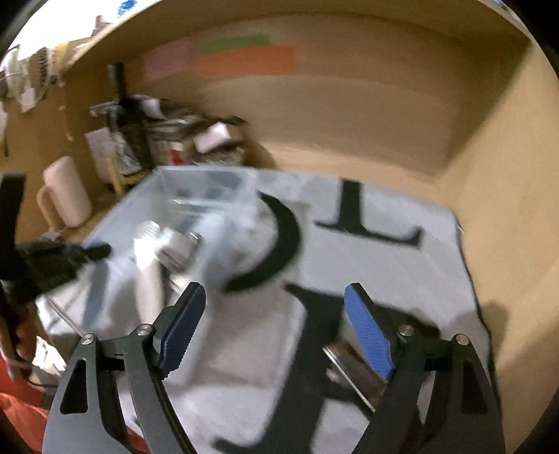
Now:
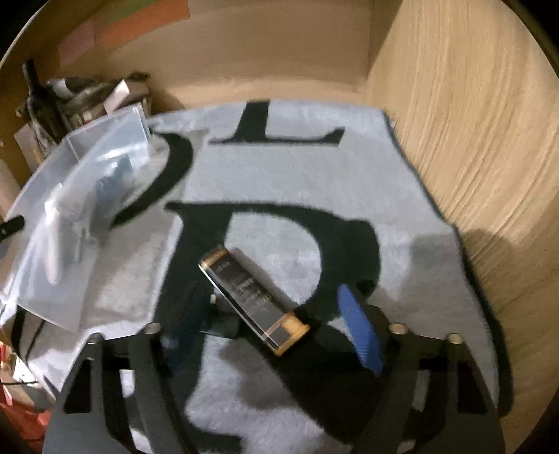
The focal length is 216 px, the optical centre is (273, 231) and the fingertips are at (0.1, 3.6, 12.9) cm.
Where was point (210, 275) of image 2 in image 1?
[338, 363]
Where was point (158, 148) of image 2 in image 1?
[262, 212]
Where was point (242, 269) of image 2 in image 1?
[360, 360]
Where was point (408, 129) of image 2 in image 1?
[475, 237]
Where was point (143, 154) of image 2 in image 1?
[247, 216]
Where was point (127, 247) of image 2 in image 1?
[247, 318]
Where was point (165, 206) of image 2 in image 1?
[284, 287]
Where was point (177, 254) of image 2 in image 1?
[303, 338]
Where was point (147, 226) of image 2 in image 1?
[266, 302]
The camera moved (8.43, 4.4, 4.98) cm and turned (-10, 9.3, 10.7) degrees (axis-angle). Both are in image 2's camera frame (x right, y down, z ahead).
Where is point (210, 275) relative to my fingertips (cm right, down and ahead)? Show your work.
Same point in image 1: (338, 363)
Lens distortion: too large to triangulate
Depth by eye ≈ 13.4 cm
Right of the camera ≈ -4.1 cm
Down from the camera ≈ 2.8 cm
From the fingertips = (right, down, depth) − fingertips = (-4.1, 2.8, 13.4) − (0.1, 3.6, 12.9) = (-4.2, -0.8, 0.5) cm
Would the fingertips close on that exact spot? maybe
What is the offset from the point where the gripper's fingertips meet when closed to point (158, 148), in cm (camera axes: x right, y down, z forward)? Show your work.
Same point in image 1: (262, 212)
Lens distortion: too large to triangulate
Depth by eye ≈ 26.3 cm
Right of the camera ≈ -16.6 cm
Down from the camera ≈ -12.1 cm
From the fingertips = (right, down, depth) − fingertips = (-16.6, -12.1, 26.3) − (0.1, 3.6, 12.9) = (-16.7, -15.7, 13.4) cm
Would the fingertips close on that exact spot? no
